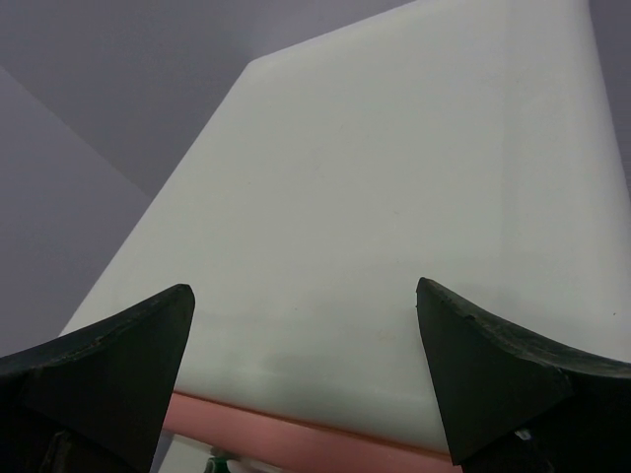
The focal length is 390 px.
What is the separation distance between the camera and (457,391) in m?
0.105

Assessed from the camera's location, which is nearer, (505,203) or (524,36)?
(505,203)

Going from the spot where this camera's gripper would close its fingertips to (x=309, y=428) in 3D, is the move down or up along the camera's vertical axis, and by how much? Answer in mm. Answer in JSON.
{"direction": "down", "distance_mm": 57}

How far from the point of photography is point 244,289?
0.216m

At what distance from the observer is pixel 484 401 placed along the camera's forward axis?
0.088 metres

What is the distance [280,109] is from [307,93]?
0.090ft

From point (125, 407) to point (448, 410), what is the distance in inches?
3.48

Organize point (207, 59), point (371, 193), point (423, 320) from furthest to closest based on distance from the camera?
point (207, 59), point (371, 193), point (423, 320)

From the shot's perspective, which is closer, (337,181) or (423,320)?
(423,320)

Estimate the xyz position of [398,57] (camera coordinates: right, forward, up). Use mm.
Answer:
(65, 310, 145)

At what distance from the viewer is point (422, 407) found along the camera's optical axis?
135 mm

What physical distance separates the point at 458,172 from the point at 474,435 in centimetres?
14.0

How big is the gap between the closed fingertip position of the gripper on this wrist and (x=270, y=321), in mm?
52

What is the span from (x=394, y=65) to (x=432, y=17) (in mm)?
68

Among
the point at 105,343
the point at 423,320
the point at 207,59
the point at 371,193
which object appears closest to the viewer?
the point at 105,343

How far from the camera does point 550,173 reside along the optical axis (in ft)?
0.574

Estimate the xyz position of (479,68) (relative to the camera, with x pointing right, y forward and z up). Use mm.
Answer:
(105, 251, 111)

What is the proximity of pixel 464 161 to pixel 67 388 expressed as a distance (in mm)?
194

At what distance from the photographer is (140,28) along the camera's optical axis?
455mm

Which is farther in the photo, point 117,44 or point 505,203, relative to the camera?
point 117,44

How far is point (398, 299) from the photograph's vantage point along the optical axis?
170 millimetres

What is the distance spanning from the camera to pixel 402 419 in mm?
136

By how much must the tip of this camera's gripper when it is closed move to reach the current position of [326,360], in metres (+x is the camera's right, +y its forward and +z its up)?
(0.009, 0.015, -0.032)

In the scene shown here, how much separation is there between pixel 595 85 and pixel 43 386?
26.2cm

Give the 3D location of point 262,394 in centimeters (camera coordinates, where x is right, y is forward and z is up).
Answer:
(-2.4, 16.9, -6.8)

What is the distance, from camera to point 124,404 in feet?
0.314

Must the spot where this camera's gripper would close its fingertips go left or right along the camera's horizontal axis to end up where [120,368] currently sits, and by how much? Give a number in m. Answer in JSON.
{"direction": "left", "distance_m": 0.043}
